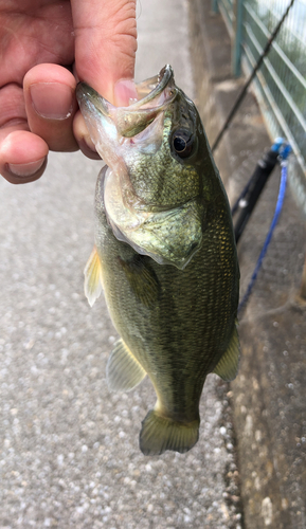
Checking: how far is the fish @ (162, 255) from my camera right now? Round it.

The camera is 27 cm from the fish @ (162, 255).

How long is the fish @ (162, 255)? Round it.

18 cm, roughly.

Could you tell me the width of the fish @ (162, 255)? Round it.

Roughly 7 cm.

